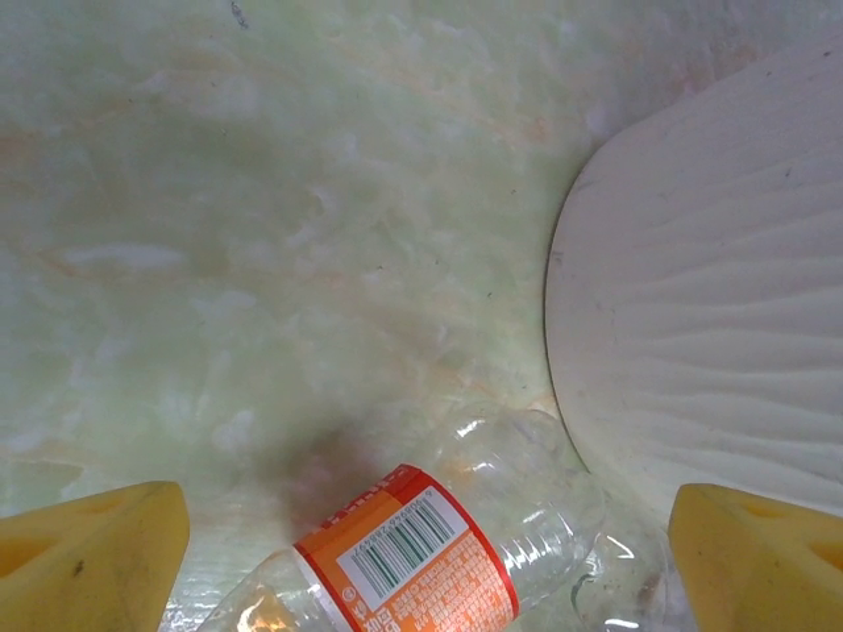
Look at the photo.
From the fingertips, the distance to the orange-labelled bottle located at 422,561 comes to 2 in.
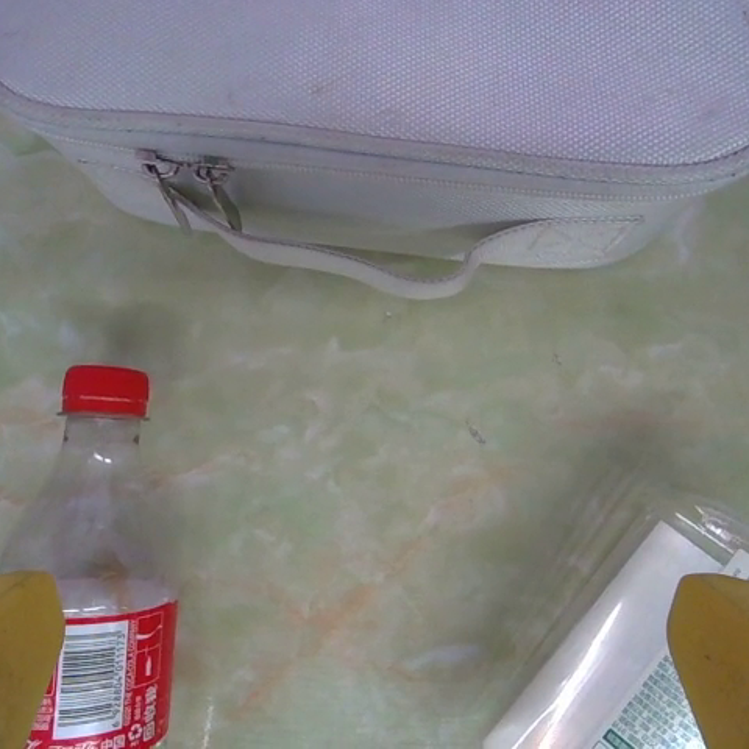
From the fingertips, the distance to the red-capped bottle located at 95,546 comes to 8 in.
